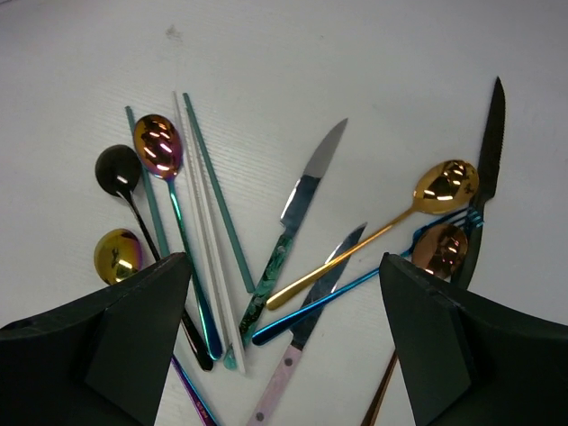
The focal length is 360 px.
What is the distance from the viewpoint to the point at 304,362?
0.285 metres

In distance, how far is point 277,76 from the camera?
326 mm

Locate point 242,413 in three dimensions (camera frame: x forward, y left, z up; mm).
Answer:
(277, 32, -158)

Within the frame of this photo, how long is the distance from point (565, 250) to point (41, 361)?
1.234ft

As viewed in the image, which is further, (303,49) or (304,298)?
(303,49)

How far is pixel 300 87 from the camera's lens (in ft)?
1.064

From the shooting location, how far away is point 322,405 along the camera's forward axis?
0.280 metres

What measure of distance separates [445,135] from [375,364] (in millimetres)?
208

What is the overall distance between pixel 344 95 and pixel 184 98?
145mm

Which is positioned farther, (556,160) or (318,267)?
(556,160)

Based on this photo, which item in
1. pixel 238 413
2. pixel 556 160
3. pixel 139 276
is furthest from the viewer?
pixel 556 160

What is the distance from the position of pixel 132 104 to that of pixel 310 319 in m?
0.245

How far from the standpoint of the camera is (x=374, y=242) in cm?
30.2

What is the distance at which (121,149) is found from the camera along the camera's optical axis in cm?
30.3

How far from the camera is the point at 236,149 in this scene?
1.028ft

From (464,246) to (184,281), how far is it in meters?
0.232

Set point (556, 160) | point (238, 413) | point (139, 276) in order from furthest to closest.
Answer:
point (556, 160) > point (238, 413) > point (139, 276)

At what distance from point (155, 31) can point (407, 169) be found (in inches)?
10.49

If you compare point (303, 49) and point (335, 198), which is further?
point (303, 49)

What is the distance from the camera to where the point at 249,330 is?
0.285 m

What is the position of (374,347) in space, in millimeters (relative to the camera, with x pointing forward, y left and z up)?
(288, -74, -109)

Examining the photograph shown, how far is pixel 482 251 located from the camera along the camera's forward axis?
0.303 metres

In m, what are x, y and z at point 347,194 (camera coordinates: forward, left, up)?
(0.309, -0.055, 0.016)
